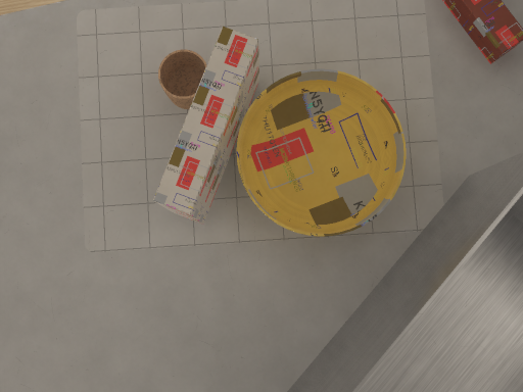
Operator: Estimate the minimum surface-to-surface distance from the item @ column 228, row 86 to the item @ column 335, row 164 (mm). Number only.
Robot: 5
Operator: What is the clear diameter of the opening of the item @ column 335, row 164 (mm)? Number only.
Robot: 162
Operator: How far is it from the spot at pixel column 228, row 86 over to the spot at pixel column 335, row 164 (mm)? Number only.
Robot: 174
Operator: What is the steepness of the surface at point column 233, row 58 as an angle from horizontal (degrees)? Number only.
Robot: 0
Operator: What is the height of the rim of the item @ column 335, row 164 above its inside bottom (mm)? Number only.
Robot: 50
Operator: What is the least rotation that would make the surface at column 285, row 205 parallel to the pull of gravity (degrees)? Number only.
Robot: 54
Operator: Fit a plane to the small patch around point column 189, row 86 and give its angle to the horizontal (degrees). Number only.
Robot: 0
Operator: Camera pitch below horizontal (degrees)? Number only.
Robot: 84
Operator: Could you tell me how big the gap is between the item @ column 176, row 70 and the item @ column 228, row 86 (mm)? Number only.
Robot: 8
